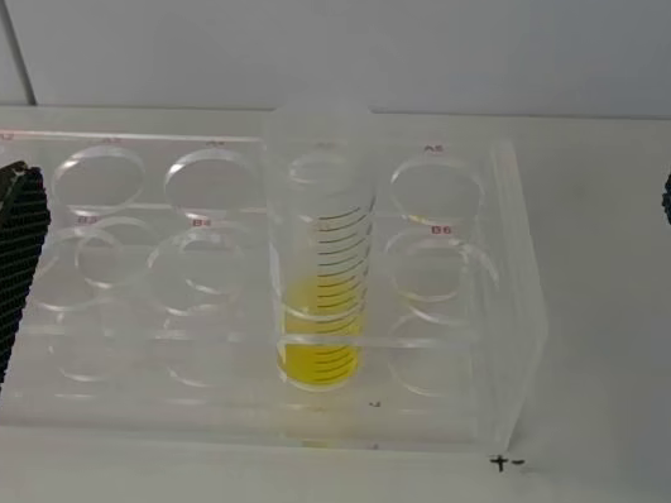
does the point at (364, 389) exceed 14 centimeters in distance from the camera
Yep
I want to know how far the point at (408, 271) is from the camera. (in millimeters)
288 millimeters
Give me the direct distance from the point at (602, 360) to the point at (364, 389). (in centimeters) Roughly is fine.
9 centimeters
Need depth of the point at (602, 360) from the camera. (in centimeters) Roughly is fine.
31 centimeters
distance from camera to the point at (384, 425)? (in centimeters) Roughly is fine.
28 centimeters
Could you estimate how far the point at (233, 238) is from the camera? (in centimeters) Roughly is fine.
32 centimeters
